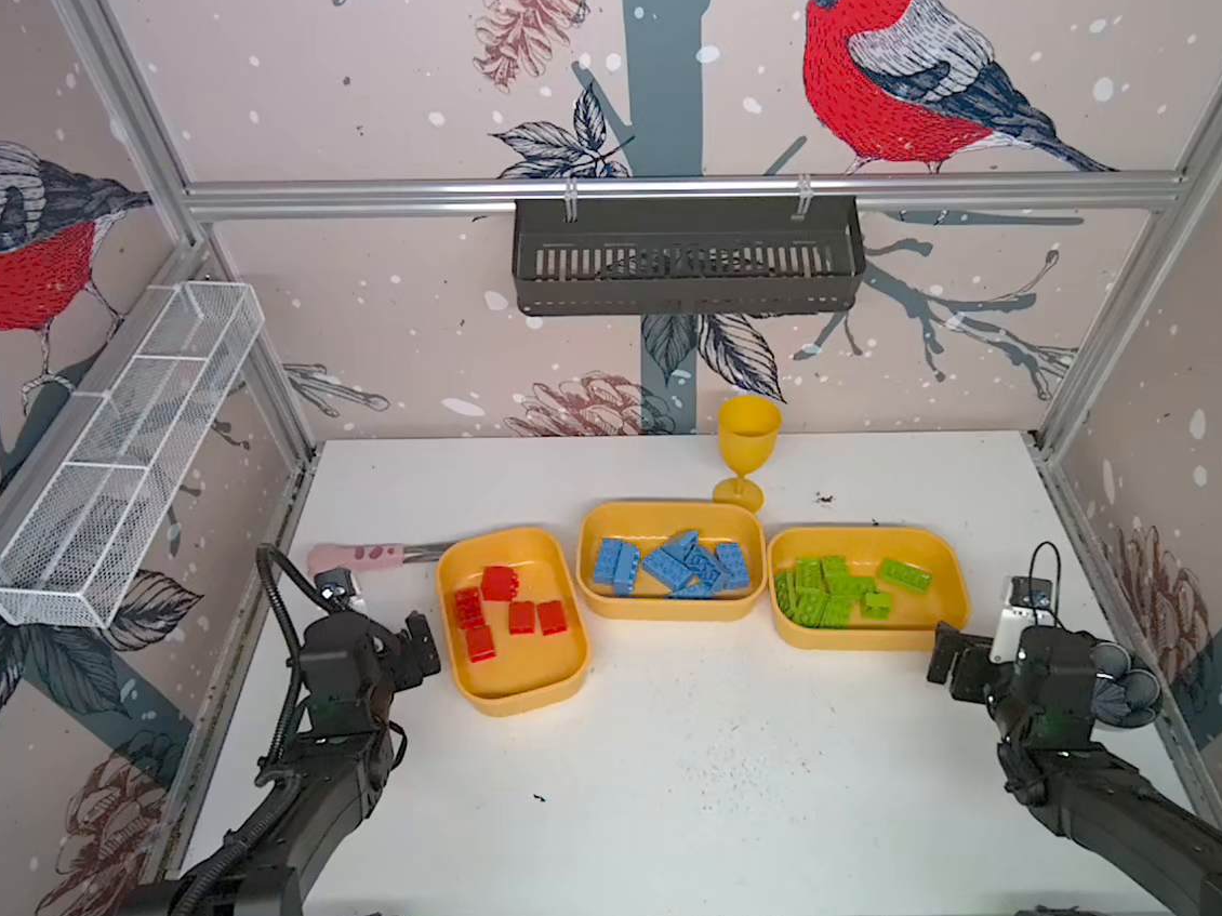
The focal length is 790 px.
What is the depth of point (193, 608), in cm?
100.7
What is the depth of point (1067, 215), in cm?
101.3
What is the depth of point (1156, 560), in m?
1.032
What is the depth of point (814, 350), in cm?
118.4
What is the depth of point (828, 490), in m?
1.197
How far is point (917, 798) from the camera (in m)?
0.885
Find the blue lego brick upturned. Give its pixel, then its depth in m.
(616, 560), 1.068 m
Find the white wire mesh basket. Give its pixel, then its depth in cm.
(156, 392), 87.2 cm
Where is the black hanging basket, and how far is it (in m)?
(804, 254), 0.979 m
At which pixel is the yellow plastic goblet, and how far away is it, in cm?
(749, 428), 106.2 cm
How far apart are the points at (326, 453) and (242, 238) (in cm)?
35.3
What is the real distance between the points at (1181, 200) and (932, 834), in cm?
81.3
